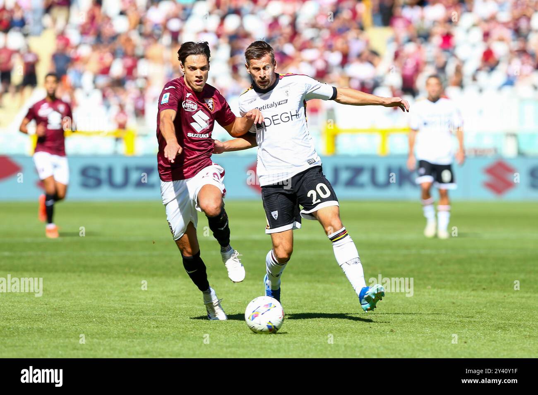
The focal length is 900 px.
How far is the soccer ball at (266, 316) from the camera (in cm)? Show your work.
Opposite edges: (244, 314), (284, 314)
Actual size ~ 30.5 cm
Size in pixels = 284 - 244 = 40 px
Depth = focal length * actual size / size in pixels = 900 * 30.5 / 40 = 686.2 cm
